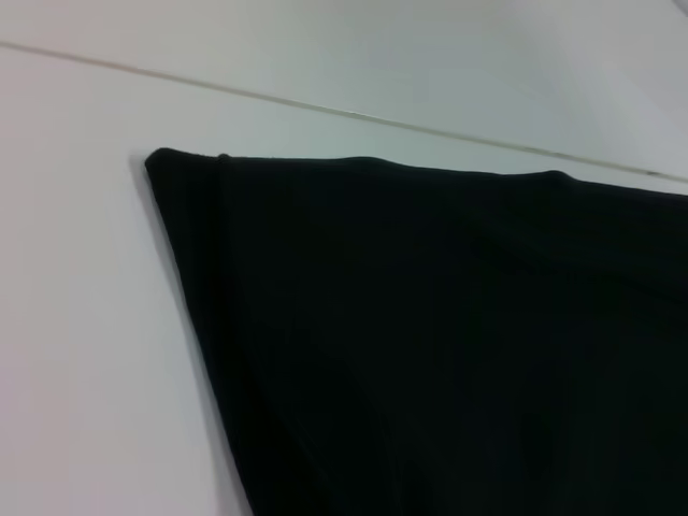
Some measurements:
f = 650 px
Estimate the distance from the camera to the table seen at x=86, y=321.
Close to 223 millimeters.
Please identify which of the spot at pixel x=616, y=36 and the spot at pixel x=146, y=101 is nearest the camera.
It looks like the spot at pixel x=146, y=101 is nearer.
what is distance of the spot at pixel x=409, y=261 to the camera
Estimated at 313 millimeters.
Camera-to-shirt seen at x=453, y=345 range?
289 millimeters, roughly.
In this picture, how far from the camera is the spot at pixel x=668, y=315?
Depth: 382 millimeters.
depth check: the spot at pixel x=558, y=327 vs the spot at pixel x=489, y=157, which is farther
Looks like the spot at pixel x=489, y=157.
